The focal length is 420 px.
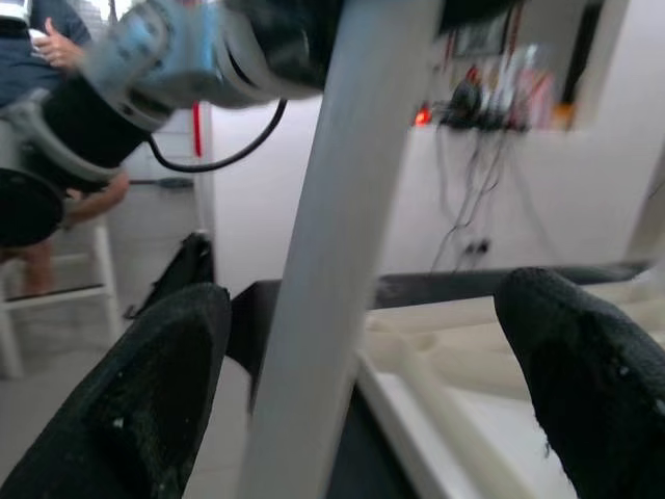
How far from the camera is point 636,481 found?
6.1 centimetres

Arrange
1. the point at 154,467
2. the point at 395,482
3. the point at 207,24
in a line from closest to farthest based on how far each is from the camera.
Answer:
the point at 154,467 < the point at 207,24 < the point at 395,482

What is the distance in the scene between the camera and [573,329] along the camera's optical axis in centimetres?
7.4

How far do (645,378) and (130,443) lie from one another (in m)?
0.075

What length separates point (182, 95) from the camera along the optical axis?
26.0cm

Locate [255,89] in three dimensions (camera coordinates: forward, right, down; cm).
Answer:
(23.3, -4.4, -8.6)

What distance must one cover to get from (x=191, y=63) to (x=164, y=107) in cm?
4.6

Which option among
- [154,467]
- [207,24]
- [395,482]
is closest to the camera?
[154,467]

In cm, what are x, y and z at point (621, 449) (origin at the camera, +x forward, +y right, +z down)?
(6.3, 4.3, 3.0)

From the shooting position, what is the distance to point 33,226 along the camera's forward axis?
285 millimetres

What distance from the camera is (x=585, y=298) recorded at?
0.079 meters

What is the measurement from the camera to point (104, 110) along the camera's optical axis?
262mm

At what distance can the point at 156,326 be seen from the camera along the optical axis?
0.241 ft

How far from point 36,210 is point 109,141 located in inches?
2.65

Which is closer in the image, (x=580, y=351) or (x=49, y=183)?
(x=580, y=351)

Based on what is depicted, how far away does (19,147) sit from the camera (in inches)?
10.48

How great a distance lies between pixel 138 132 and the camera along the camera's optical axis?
0.918 ft

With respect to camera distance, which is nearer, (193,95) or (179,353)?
(179,353)

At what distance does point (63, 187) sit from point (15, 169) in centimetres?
3.1

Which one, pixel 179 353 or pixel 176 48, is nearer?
pixel 179 353

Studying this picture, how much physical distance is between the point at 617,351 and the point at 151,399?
7.3 centimetres

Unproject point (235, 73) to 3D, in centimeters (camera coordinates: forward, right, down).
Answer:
(22.9, -5.4, -9.4)

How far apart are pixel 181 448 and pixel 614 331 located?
77mm
